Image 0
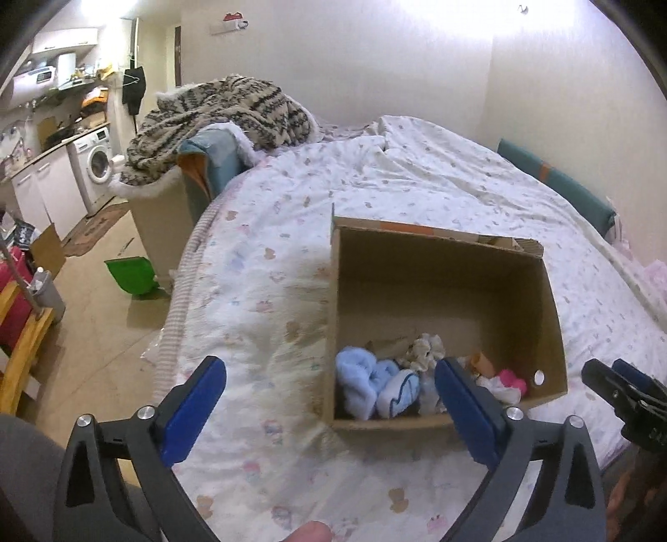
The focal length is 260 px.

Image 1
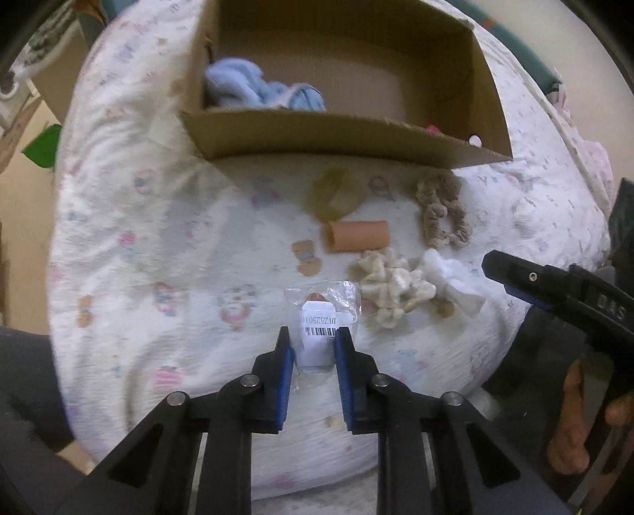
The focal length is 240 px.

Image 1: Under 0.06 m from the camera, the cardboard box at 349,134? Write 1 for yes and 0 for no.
0

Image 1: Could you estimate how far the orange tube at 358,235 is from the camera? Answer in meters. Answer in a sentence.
The photo places the orange tube at 358,235 at a depth of 0.188 m.

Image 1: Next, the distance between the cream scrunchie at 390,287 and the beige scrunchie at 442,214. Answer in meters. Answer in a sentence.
The estimated distance from the beige scrunchie at 442,214 to the cream scrunchie at 390,287 is 0.095 m.

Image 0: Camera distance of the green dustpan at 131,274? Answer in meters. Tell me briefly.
The depth of the green dustpan at 131,274 is 0.857 m.

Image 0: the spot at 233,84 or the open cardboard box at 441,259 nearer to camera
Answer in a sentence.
Depth-wise, of the spot at 233,84 and the open cardboard box at 441,259, the nearer is the open cardboard box at 441,259.

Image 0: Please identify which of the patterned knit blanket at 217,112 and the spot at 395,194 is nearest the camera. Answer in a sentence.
Of the patterned knit blanket at 217,112 and the spot at 395,194, the shallower in depth is the patterned knit blanket at 217,112.

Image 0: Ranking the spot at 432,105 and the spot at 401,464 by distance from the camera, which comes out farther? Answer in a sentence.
Between the spot at 401,464 and the spot at 432,105, the one that lies farther from the camera is the spot at 432,105.

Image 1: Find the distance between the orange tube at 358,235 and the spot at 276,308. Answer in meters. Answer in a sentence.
The orange tube at 358,235 and the spot at 276,308 are 0.084 m apart.

